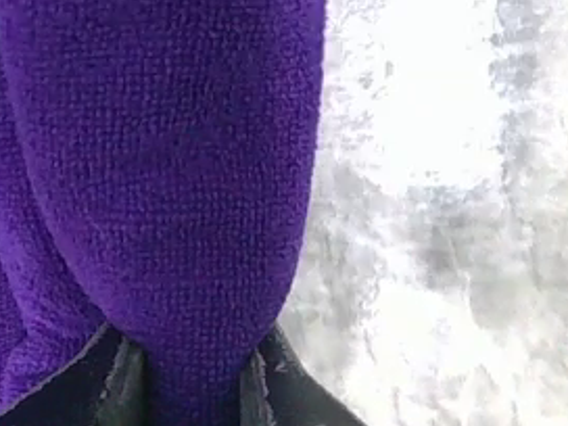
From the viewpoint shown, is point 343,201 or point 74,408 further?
point 343,201

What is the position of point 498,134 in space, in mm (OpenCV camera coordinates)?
(39, -14, 154)

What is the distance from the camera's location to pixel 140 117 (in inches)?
4.35

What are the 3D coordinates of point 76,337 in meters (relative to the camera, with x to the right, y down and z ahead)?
(-0.036, 0.022, 0.140)

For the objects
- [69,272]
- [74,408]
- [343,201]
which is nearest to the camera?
[74,408]

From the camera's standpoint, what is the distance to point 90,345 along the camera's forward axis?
4.57 inches

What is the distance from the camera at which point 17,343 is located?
150 mm

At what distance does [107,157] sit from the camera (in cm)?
11.3

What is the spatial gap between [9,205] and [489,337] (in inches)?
3.87

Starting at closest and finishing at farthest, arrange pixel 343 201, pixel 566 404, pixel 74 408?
pixel 74 408 → pixel 343 201 → pixel 566 404

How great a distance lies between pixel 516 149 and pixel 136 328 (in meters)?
0.079

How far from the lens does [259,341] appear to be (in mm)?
120

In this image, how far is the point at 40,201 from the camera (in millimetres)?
123

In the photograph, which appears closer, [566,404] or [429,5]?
[429,5]

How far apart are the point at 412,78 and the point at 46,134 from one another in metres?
0.067

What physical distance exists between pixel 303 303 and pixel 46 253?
53 mm

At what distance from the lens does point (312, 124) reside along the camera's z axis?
4.67 inches

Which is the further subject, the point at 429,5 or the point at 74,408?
the point at 429,5

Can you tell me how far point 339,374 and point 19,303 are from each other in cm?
6.7

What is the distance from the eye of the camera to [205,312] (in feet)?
0.387

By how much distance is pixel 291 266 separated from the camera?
12.5cm

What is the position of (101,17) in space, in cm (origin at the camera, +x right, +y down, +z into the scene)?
(-2.4, -2.6, 10.8)
